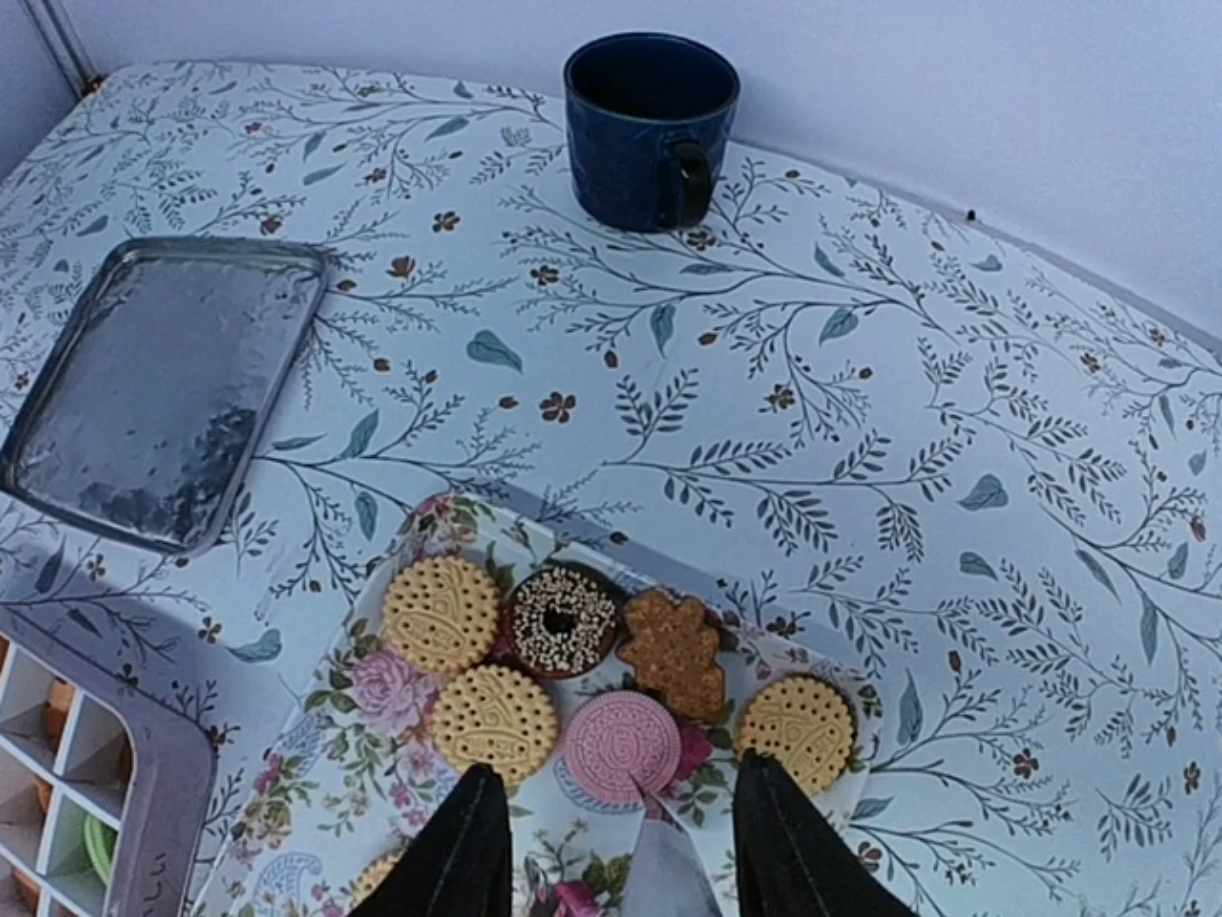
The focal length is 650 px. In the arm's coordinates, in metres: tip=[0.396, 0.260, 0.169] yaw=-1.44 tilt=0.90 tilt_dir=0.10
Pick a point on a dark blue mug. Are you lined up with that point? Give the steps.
Dark blue mug: at (652, 100)
Going straight down, the gripper lands at: (607, 770)
Gap right in the image: about 0.031 m
Gap up in the image: about 0.333 m
Image right, in the arm's axes = (cos(yaw), sin(yaw)) = (cos(-1.44), sin(-1.44)) = (0.130, -0.991)
Image up, in the arm's axes = (-sin(yaw), cos(yaw)) = (0.991, 0.130)
Move = gap right * image right + gap up * image up = 0.031 * (0.130, -0.991) + 0.333 * (0.991, 0.130) = (0.334, 0.013) m
New position = tip + move = (0.396, 0.260) + (0.334, 0.013) = (0.730, 0.273) m
Length of the move = sqrt(0.334^2 + 0.013^2) = 0.334 m
Lined up (within 0.02 m)? 0.334 >= 0.02, so no
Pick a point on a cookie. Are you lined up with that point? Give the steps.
Cookie: at (443, 602)
Going straight down, the gripper lands at: (607, 770)
Gap right in the image: about -0.063 m
Gap up in the image: about 0.065 m
Image right, in the arm's axes = (cos(yaw), sin(yaw)) = (cos(-1.44), sin(-1.44)) = (0.130, -0.991)
Image up, in the arm's axes = (-sin(yaw), cos(yaw)) = (0.991, 0.130)
Move = gap right * image right + gap up * image up = -0.063 * (0.130, -0.991) + 0.065 * (0.991, 0.130) = (0.056, 0.071) m
New position = tip + move = (0.396, 0.260) + (0.056, 0.071) = (0.452, 0.331) m
Length of the move = sqrt(0.056^2 + 0.071^2) = 0.090 m
Lined up (within 0.02 m)? 0.090 >= 0.02, so no
